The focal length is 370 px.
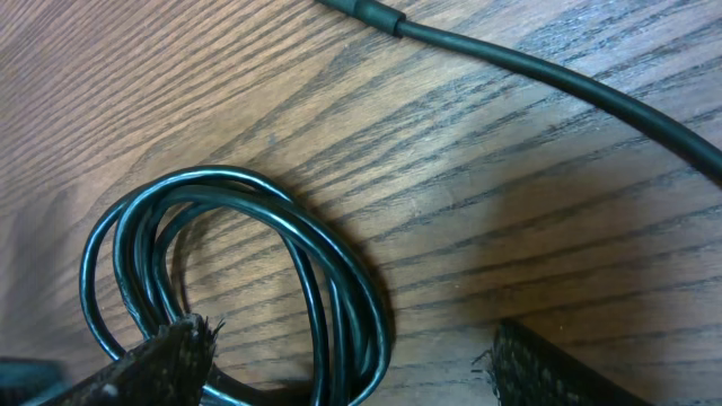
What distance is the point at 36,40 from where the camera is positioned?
7.57 inches

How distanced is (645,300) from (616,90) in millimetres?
48

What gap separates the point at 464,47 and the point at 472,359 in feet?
0.277

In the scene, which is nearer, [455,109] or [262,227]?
[455,109]

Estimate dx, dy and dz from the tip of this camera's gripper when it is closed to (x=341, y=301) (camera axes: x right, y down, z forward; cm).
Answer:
(-0.5, -0.4, 1.7)

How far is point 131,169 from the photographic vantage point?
6.41 inches

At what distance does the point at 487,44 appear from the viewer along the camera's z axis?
9.3cm

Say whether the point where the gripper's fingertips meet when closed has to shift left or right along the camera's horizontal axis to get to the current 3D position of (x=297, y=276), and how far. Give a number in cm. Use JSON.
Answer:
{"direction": "left", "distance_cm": 2.1}

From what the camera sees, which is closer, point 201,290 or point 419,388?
point 419,388

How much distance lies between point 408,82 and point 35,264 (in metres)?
0.236

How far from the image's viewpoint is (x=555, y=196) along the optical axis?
0.294ft

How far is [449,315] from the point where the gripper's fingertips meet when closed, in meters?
0.028

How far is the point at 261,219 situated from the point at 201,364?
0.142 feet

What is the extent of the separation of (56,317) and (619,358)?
258 millimetres

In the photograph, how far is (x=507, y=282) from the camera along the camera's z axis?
3.77 inches

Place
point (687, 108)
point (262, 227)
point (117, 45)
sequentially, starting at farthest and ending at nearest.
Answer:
point (117, 45) → point (262, 227) → point (687, 108)

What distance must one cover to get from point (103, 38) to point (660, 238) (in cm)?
22.0

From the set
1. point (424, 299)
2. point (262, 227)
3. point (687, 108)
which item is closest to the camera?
point (687, 108)

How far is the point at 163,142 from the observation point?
0.499 ft

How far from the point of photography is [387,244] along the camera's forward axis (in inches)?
4.34

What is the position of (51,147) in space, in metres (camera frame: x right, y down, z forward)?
(-0.163, -0.029, 0.192)

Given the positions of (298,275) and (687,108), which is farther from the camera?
(298,275)

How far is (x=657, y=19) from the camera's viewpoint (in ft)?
0.258

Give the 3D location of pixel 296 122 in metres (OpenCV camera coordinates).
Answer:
(-0.021, -0.026, 0.122)

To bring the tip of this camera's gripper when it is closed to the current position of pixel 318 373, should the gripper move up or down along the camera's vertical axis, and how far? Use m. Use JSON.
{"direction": "down", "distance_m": 0.020}

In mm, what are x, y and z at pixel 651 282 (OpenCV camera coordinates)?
(67, 18, 82)

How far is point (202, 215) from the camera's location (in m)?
0.144
